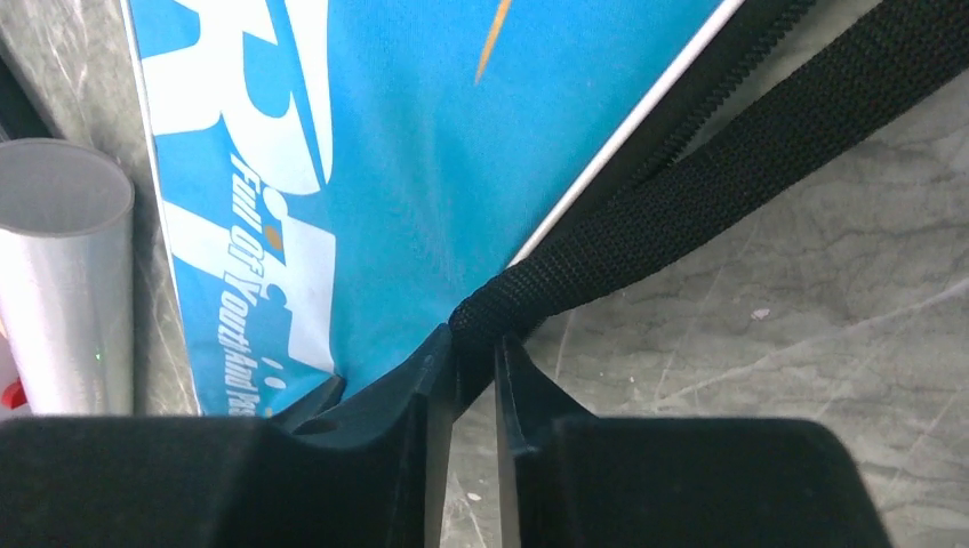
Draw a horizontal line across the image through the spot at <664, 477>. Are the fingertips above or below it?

above

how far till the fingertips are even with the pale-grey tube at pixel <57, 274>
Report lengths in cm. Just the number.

8.3

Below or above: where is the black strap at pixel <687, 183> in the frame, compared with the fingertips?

above

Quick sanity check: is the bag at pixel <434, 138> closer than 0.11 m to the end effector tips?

yes

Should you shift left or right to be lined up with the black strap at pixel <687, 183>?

right

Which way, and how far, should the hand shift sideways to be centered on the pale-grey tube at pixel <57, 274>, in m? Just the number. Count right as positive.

-0.225

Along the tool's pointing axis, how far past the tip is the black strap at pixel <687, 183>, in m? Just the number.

0.010

